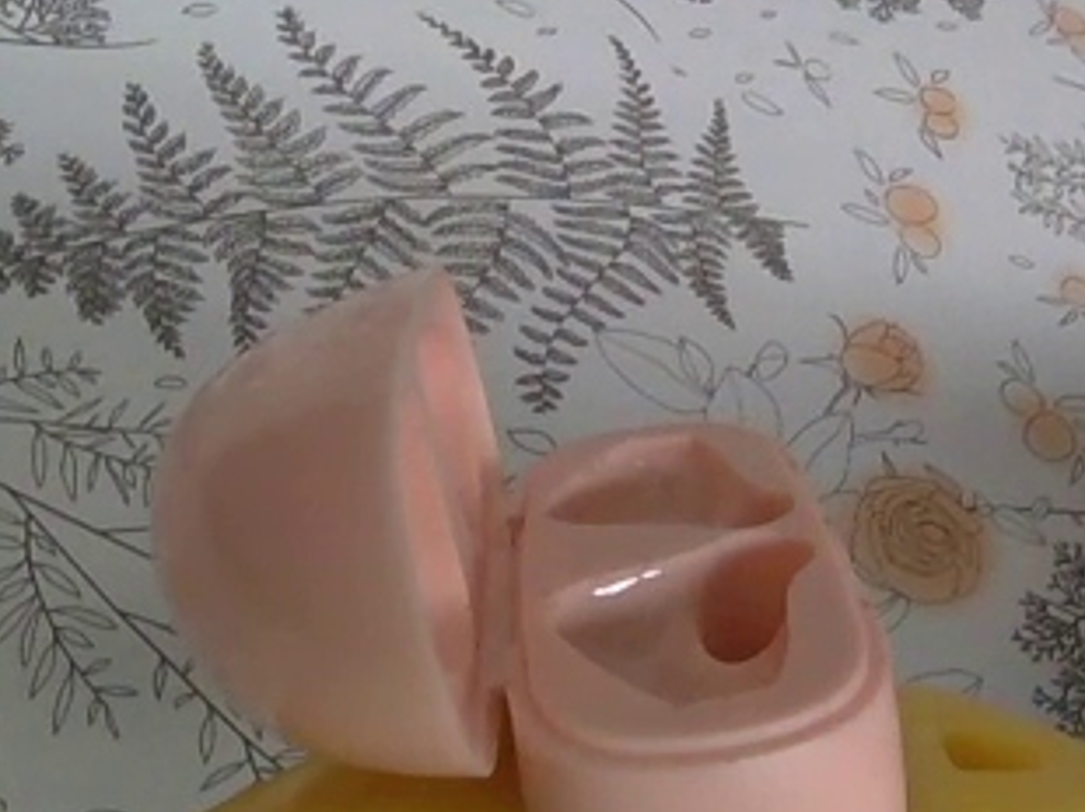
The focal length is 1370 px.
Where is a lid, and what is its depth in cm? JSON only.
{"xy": [327, 484], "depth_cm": 6.7}
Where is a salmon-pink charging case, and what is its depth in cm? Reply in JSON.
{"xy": [670, 631], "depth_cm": 7.8}
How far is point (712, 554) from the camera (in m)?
0.082
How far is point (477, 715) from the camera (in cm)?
7.1
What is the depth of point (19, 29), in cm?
26.4
